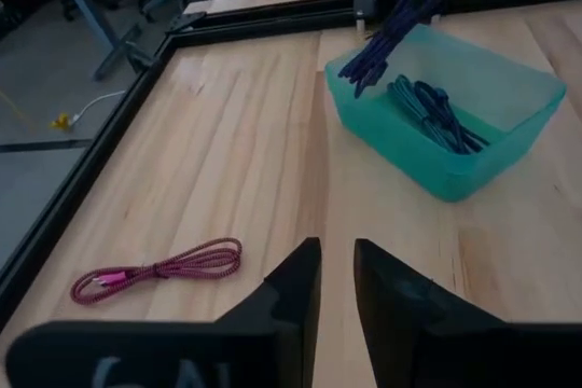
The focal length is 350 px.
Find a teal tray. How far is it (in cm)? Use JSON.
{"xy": [506, 96], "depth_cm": 32.9}
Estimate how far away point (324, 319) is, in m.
0.261
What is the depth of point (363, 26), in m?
0.520
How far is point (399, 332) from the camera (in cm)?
6.9
